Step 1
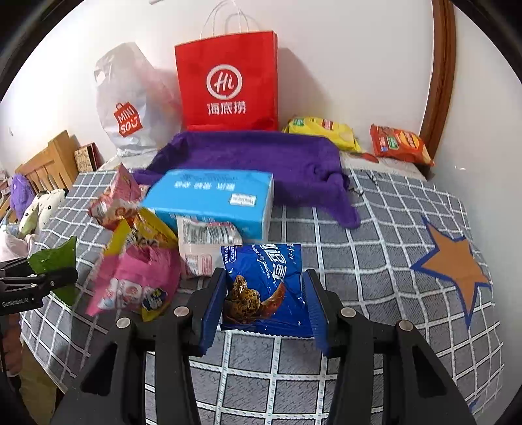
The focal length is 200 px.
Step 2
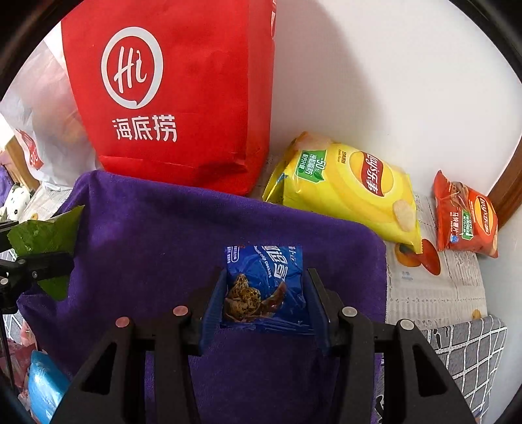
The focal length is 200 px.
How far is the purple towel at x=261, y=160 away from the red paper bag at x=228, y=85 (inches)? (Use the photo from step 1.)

7.7

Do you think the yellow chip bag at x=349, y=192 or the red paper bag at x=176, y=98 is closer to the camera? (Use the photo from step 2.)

red paper bag

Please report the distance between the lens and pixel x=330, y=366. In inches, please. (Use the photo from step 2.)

4.3

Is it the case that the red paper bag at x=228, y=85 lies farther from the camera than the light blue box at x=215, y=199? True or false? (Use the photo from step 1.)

True.

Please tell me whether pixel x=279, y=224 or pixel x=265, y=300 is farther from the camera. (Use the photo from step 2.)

pixel x=279, y=224

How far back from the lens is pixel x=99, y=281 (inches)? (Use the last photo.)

5.5

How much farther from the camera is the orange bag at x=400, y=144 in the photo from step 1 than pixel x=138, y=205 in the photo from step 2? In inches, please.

8.8

